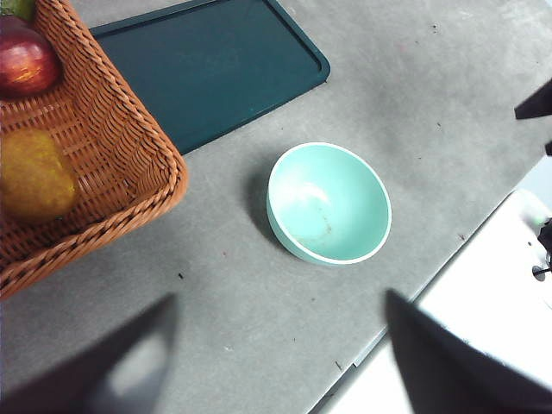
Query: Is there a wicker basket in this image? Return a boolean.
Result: true
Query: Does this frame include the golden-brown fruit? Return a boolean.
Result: true
